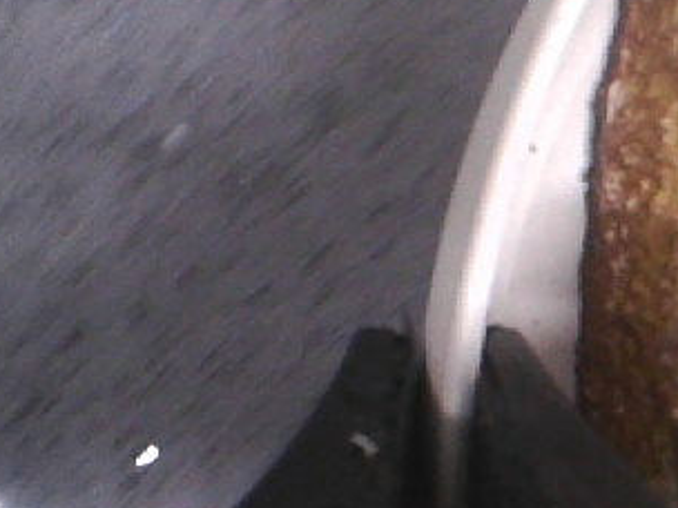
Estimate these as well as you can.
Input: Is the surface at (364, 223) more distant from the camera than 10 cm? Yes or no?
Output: Yes
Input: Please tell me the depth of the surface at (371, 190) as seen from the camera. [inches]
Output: 8.9 in
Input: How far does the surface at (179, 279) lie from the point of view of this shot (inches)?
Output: 8.3 in
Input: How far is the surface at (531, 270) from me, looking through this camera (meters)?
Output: 0.144 m
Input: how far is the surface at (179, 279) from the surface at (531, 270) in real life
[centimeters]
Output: 8.6 cm
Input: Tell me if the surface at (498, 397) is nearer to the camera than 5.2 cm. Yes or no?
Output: No
